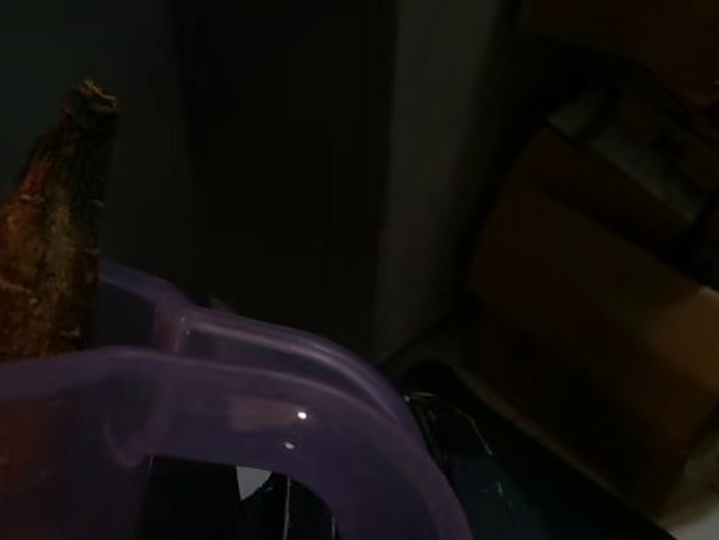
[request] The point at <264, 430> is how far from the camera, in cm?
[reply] Close to 7.1 cm.
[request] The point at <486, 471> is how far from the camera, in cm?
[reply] Close to 7.5 cm.
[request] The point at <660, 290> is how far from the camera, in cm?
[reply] Close to 81.3 cm.
